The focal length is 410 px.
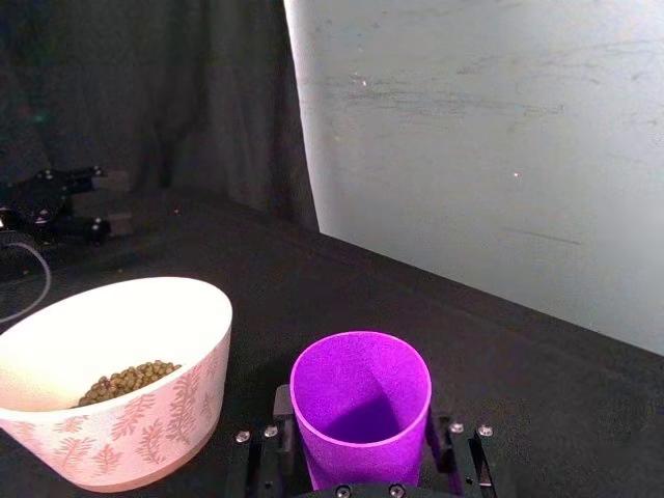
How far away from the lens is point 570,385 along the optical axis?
288mm

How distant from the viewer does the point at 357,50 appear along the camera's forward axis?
2.560ft

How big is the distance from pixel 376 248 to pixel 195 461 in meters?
0.713

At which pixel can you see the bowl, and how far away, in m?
(113, 381), 0.279 m

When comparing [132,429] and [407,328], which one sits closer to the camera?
[132,429]

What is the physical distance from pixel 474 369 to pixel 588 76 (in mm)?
436

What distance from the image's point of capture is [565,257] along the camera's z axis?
0.613 meters

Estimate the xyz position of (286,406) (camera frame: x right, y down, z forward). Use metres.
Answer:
(-0.016, 0.057, 0.149)

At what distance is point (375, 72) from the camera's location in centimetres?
76.5

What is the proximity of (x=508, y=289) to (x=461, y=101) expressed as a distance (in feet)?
1.074

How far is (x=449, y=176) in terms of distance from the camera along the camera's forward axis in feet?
2.354

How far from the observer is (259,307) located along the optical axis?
1.348 feet

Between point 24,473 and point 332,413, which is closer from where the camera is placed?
point 332,413

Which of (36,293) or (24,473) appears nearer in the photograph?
(24,473)

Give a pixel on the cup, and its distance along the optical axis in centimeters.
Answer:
(360, 405), 17.0 centimeters

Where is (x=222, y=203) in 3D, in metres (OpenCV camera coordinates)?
(-0.191, -0.081, 0.718)

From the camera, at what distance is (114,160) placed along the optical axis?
79.5 centimetres

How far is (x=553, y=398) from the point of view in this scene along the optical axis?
281 mm

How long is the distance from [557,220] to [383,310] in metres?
0.376
